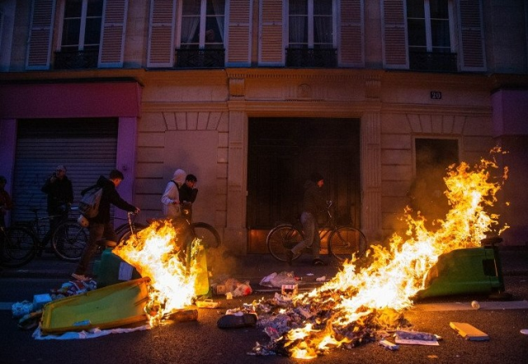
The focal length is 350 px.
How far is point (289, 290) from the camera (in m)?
5.203
